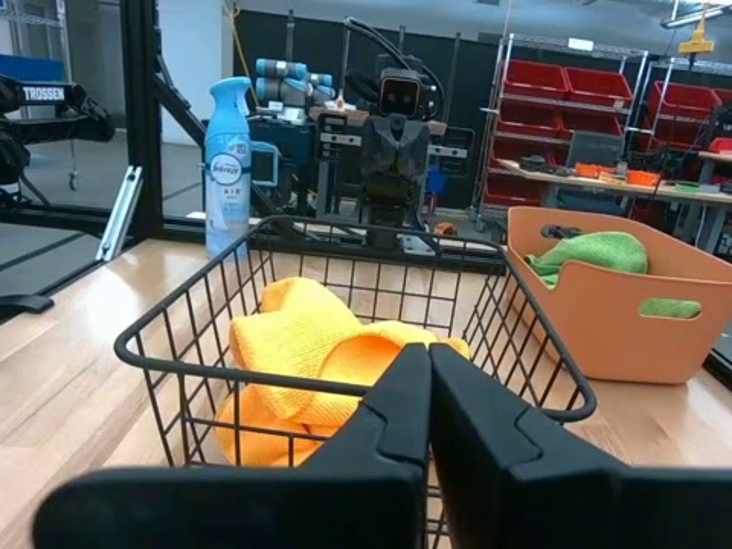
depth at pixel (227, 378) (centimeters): 21.8
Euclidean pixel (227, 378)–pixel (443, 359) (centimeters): 14.7
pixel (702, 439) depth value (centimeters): 39.6
